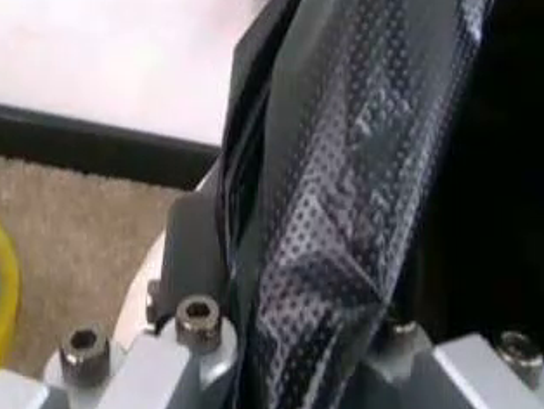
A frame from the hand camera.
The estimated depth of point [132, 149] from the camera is 537 millimeters.
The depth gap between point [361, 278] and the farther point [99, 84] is 403 millimeters.
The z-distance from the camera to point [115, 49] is 470 millimeters.
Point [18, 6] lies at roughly 428 millimeters from the camera.
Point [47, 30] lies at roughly 447 millimeters from the camera.
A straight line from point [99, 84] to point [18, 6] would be 87 millimeters long.
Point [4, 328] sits 412 millimeters from the camera.
